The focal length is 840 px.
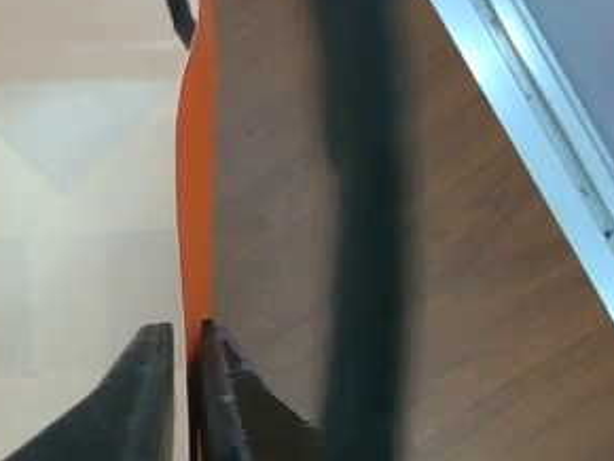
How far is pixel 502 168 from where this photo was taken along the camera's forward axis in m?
0.42

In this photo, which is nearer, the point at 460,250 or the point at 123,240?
the point at 123,240

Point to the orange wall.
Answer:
(193, 187)

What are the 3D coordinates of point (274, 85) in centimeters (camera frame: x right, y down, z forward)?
(-1.6, -6.9, 40.1)

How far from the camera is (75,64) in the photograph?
1.247 ft

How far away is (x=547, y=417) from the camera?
420mm

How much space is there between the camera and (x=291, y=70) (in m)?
0.40

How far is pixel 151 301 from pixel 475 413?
0.17m

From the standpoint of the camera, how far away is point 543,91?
44.7 centimetres

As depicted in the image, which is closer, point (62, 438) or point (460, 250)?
point (62, 438)

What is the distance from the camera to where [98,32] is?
368mm

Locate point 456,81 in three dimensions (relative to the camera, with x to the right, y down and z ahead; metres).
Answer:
(0.071, -0.072, 0.416)

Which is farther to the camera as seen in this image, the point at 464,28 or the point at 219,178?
the point at 464,28

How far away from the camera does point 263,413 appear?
0.10 meters

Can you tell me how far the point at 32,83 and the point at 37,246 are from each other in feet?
0.25

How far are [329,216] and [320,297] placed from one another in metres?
0.04

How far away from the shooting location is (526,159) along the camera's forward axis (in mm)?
433

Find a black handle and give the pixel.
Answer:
(344, 142)

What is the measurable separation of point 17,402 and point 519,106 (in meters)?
0.29
